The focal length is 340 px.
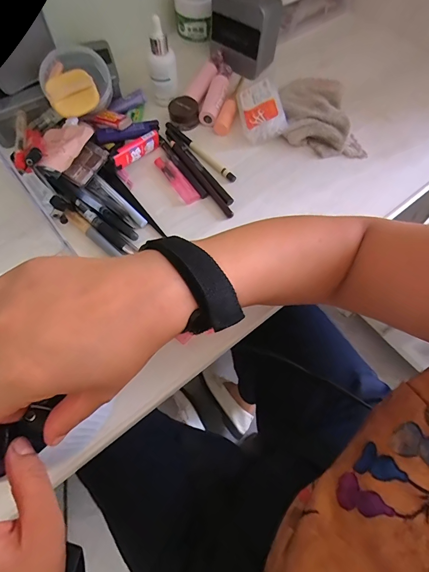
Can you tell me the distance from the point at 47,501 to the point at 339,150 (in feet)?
1.473

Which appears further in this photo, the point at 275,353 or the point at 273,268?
the point at 275,353

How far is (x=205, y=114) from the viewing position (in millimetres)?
440

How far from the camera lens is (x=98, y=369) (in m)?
0.170

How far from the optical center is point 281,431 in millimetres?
517

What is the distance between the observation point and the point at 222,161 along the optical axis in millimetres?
428

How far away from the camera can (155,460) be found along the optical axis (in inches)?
18.94

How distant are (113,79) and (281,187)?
25.0 centimetres

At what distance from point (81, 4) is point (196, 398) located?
36.04 inches

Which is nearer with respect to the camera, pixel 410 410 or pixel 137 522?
pixel 410 410

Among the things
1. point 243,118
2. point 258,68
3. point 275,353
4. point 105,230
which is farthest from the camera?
point 275,353

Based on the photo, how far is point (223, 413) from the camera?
96.2 cm

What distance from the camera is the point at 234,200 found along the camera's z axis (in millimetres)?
398

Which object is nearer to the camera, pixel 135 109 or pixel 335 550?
pixel 335 550

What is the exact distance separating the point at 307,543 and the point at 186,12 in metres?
0.619

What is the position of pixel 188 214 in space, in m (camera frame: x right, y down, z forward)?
(-0.030, -0.083, 0.392)

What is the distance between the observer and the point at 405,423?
212 mm

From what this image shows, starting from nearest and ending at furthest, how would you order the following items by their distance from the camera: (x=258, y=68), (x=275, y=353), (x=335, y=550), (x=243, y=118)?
(x=335, y=550) < (x=243, y=118) < (x=258, y=68) < (x=275, y=353)

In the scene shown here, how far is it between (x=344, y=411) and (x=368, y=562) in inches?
12.22

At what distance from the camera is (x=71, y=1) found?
0.574 metres

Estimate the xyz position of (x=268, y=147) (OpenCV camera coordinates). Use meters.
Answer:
(0.070, -0.180, 0.440)

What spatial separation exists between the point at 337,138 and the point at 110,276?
0.360 m

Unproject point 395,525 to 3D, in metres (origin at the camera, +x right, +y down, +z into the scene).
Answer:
(0.102, 0.135, 0.190)
